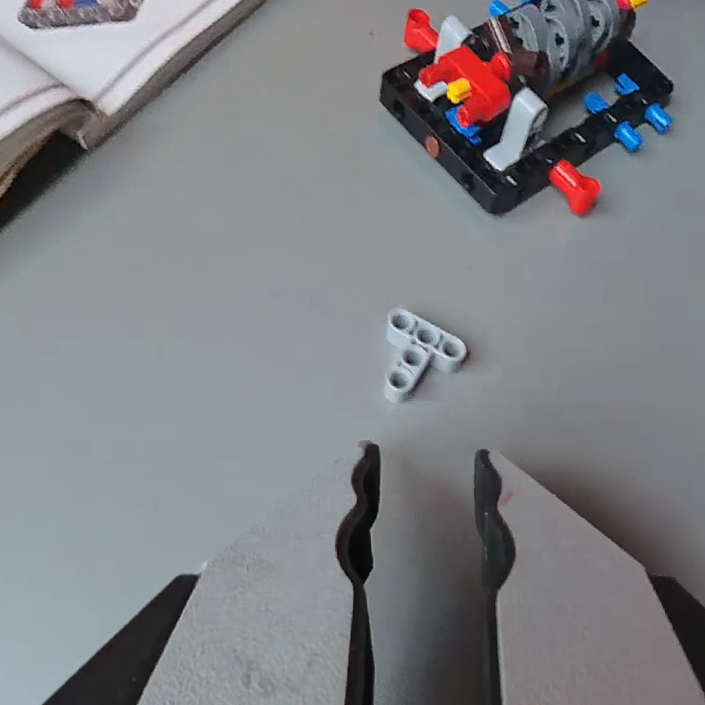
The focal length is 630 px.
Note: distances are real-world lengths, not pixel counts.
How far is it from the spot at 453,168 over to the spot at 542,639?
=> Taking depth into account, the spot at 453,168 and the spot at 542,639 are 0.166 meters apart.
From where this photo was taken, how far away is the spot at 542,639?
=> The estimated depth of the spot at 542,639 from the camera is 0.074 meters.
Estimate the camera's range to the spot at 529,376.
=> From the lens, the spot at 529,376 is about 0.184 meters away.
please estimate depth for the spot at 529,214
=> Relative to the camera, the spot at 529,214 sits at a depth of 0.214 meters.
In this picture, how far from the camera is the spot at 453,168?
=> The distance between the lens and the spot at 453,168 is 0.214 meters.
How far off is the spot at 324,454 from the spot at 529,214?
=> The vector from the spot at 529,214 to the spot at 324,454 has a length of 0.104 meters.
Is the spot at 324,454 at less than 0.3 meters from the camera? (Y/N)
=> Y
